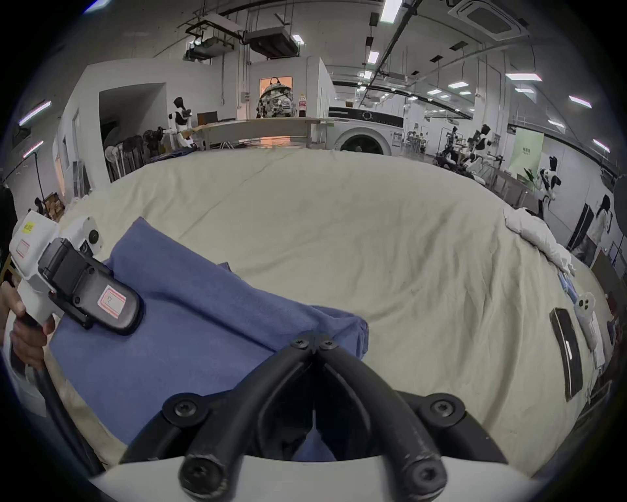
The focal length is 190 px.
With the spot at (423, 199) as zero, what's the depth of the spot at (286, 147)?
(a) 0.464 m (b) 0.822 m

(a)

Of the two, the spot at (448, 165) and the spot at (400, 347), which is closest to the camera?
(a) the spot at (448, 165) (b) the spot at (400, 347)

(b)

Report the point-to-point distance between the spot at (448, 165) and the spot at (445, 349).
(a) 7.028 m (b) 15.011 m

(a)

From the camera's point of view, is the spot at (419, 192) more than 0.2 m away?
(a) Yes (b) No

(a)

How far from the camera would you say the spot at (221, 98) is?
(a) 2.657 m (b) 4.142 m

(b)

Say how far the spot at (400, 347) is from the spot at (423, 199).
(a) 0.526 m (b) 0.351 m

(b)

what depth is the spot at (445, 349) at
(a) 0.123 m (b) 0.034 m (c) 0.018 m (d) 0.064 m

(a)

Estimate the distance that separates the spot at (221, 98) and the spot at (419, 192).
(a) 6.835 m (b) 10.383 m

(a)

